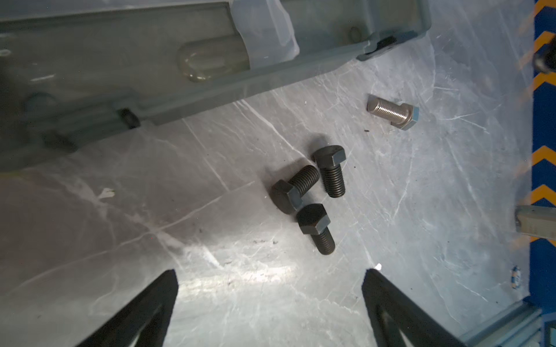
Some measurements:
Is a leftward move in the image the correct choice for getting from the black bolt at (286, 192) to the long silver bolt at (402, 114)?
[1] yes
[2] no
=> 2
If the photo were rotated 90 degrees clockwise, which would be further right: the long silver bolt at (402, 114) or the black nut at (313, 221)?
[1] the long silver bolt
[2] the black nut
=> 1
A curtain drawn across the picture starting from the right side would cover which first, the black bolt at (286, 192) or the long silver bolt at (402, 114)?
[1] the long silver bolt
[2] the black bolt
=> 1
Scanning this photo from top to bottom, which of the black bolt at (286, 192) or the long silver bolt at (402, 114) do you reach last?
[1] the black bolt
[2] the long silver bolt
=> 1
